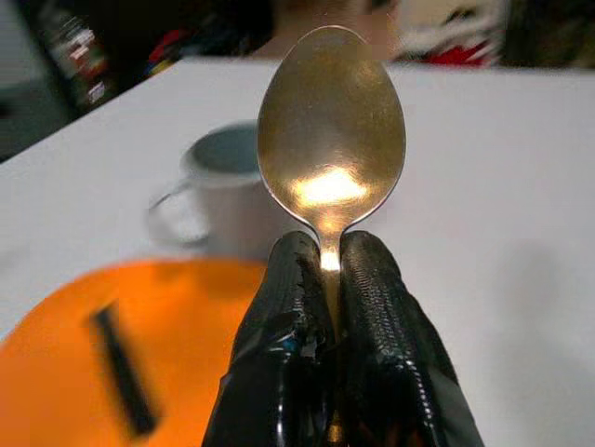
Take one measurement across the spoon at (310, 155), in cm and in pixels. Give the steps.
Real size ≈ 4.5 cm
Endpoints: (258, 130), (389, 195)
Size in the image = √((389 − 258)² + (195 − 130)²) = 146 px
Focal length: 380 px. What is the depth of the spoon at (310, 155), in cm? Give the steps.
Distance from the camera = focal length × real size / size in the image = 380 × 4.5 / 146 = 11.7 cm
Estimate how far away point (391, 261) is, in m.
0.085
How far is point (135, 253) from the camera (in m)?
0.294
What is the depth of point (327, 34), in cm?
11.9
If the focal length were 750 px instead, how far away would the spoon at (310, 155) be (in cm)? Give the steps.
Distance from the camera = focal length × real size / size in the image = 750 × 4.5 / 146 = 23.1 cm
